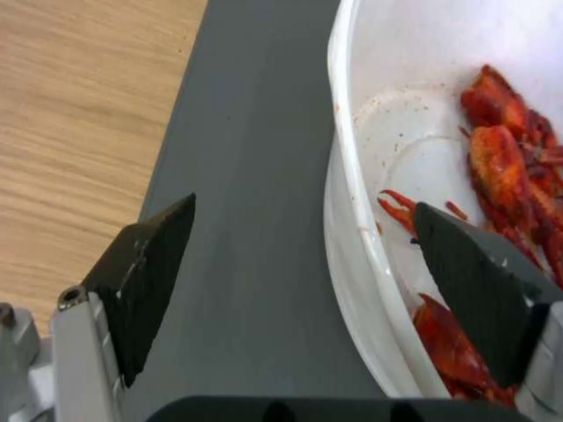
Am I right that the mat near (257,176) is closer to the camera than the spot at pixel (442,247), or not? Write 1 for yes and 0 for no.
0
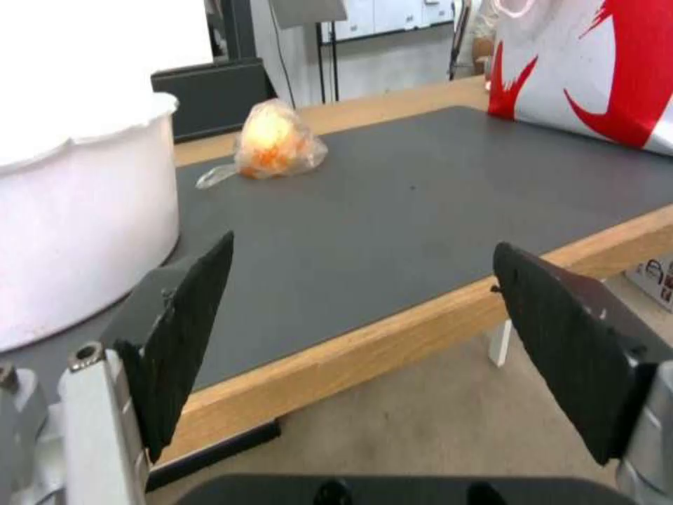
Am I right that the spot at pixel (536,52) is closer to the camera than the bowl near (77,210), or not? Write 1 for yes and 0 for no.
0
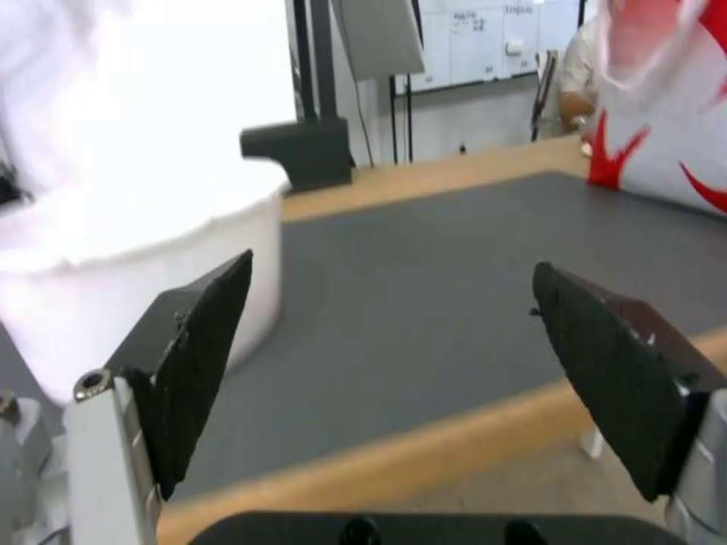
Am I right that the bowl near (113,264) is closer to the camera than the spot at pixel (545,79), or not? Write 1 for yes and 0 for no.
1
